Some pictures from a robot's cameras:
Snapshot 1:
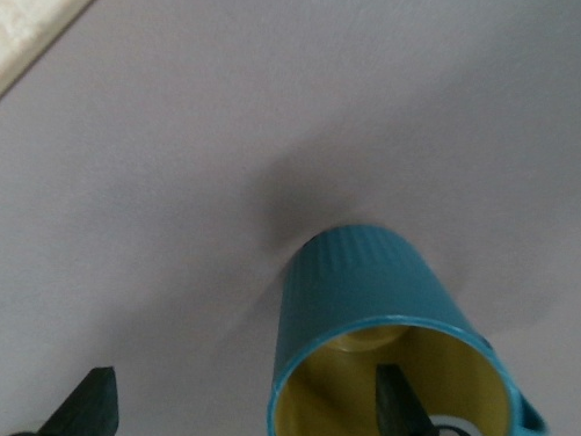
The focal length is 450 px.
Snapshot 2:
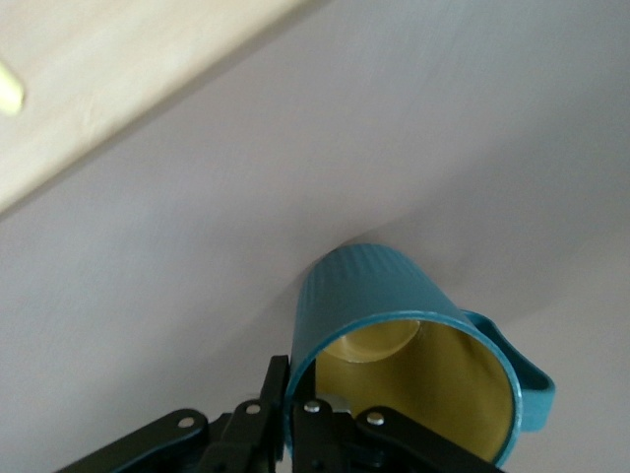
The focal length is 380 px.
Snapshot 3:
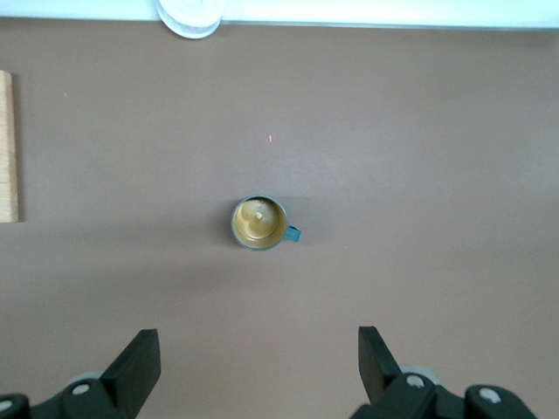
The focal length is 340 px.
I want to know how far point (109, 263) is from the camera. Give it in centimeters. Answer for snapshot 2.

21.6

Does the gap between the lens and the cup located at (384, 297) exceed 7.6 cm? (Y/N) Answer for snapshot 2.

Y

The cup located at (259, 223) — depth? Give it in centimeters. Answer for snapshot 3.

57.8

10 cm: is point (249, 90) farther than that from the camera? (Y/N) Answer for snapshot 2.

Y

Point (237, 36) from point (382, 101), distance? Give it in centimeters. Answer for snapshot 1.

7.2

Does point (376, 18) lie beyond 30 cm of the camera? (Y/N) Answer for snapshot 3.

Y

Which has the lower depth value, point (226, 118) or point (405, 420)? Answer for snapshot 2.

point (405, 420)

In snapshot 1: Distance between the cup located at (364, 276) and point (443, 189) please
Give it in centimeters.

7.9

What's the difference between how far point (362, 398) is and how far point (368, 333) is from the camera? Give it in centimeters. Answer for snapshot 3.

47.5

